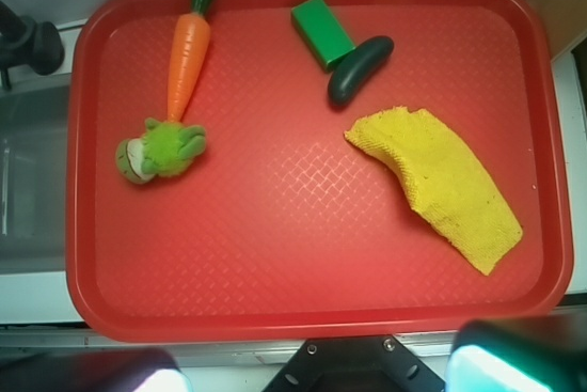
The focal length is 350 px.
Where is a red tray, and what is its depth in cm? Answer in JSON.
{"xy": [319, 296], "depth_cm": 27.5}
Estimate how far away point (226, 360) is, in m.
0.273
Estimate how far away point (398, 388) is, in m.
0.233
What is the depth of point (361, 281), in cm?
27.6
